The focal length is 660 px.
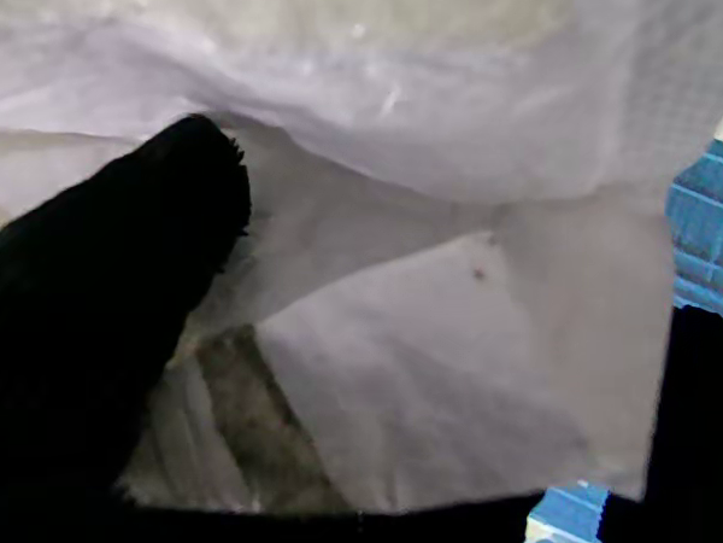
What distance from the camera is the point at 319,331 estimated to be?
0.086 m

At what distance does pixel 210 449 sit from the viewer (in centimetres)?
8.3

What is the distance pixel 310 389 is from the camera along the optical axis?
86 mm

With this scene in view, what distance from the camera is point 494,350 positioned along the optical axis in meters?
0.086

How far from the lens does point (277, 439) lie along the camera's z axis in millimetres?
85

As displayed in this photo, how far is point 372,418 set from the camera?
0.283ft

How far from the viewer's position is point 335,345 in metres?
0.086

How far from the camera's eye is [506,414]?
3.38 inches

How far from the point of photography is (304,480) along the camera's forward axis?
3.36 inches
